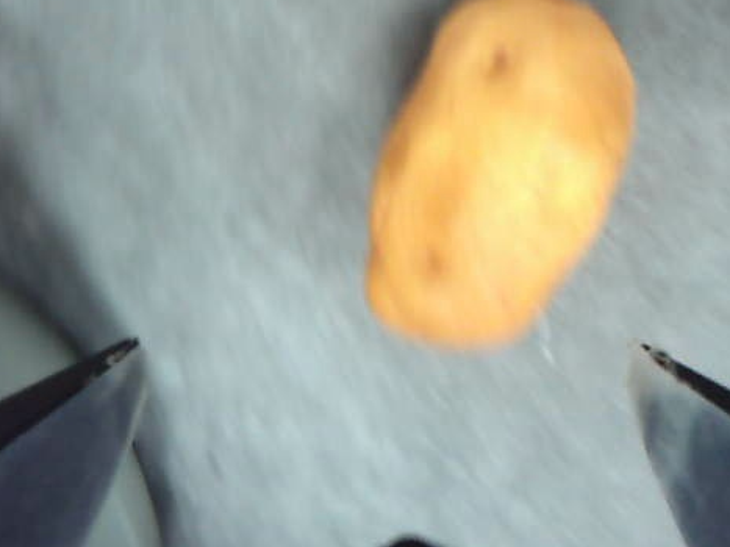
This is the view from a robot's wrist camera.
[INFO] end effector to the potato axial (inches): 1.6
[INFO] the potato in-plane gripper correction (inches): 0.9 to the right; 1.2 up
